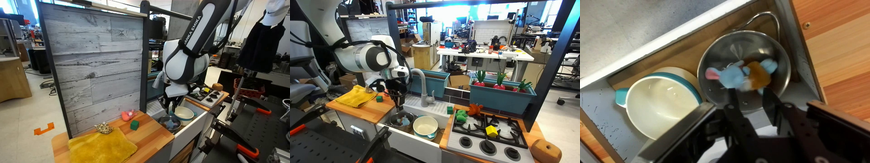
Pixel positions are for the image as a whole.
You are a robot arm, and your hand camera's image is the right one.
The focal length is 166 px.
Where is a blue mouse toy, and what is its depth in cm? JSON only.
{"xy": [731, 78], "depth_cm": 26.5}
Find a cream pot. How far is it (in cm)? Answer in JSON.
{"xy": [661, 99], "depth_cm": 32.4}
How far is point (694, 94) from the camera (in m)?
0.25
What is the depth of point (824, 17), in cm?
16.7
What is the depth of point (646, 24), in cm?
75.5
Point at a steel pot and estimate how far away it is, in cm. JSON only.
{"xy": [721, 53], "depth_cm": 25.9}
